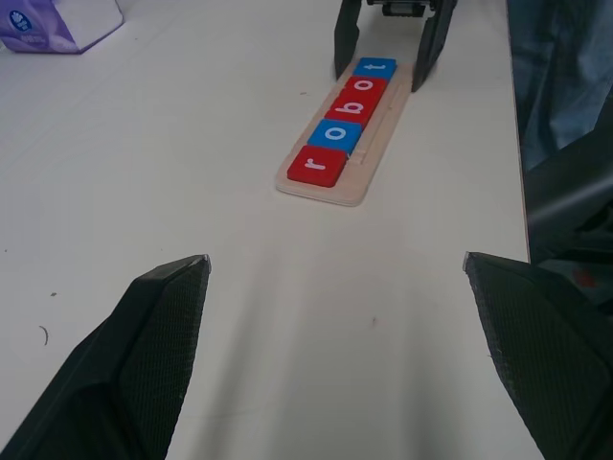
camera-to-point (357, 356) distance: 16.8 cm.
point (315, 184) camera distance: 23.2 cm.
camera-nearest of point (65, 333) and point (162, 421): Point (162, 421).
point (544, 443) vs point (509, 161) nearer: Point (544, 443).
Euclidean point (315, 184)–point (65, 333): 15.8 cm.
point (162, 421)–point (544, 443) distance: 7.3 cm.
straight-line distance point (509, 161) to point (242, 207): 16.9 cm.
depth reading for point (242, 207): 23.3 cm.
